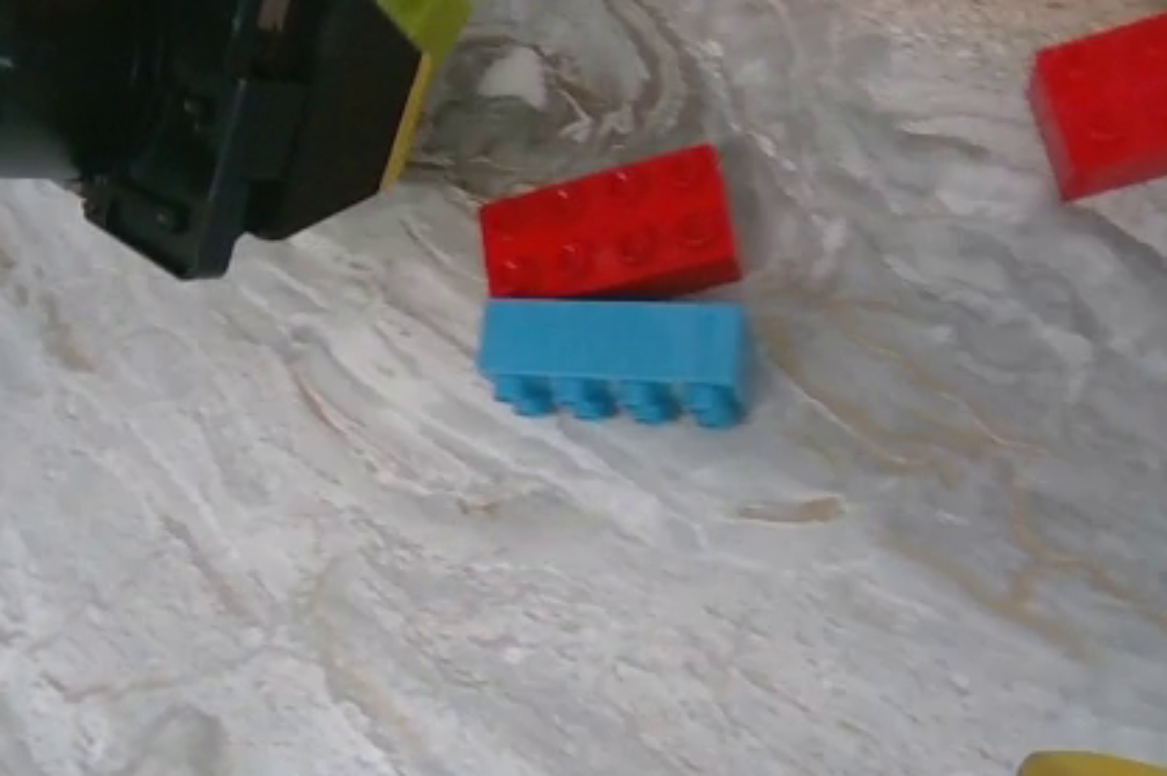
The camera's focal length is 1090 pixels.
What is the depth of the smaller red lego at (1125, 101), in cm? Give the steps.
Actual size ≈ 3.5 cm
Edge pixels: (1104, 32), (1150, 178)
Size in pixels = √((1150 - 1104)² + (178 - 32)²) = 153 px
Depth = focal length × actual size / size in pixels = 1090 × 3.5 / 153 = 24.9 cm
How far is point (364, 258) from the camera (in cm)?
32.4
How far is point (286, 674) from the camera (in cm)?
30.3
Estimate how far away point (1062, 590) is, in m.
0.24
